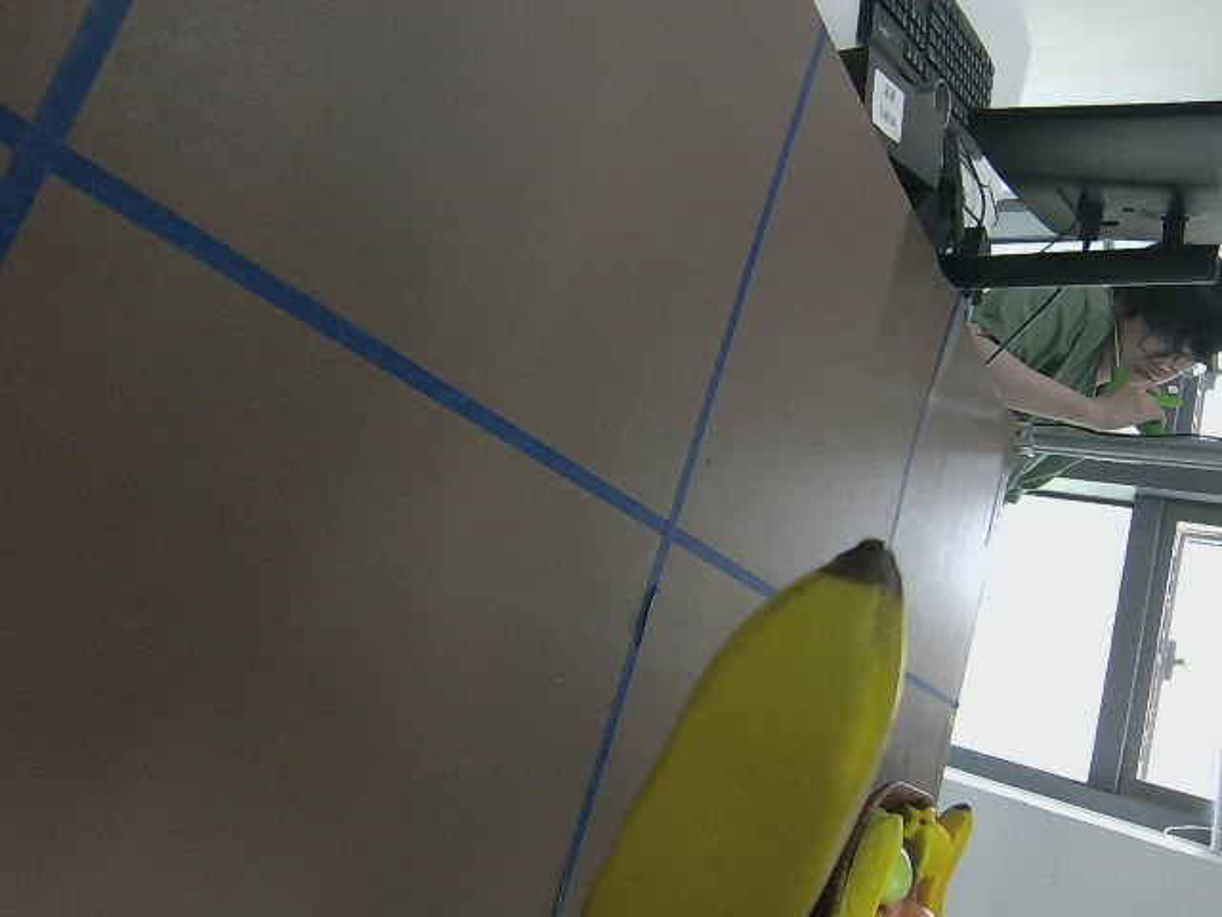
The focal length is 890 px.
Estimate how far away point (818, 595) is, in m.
0.15
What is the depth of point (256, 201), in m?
0.32
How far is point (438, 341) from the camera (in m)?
0.40
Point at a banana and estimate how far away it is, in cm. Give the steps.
Location: (736, 830)
Endpoints: (686, 705), (866, 795)
Size in pixels = sqrt((866 - 686)**2 + (795 - 705)**2) = 201 px
True size ~ 3.5 cm
Depth = focal length * true size / size in pixels = 890 * 3.5 / 201 = 15.5 cm
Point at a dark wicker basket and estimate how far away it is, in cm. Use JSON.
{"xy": [888, 797], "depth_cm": 86.1}
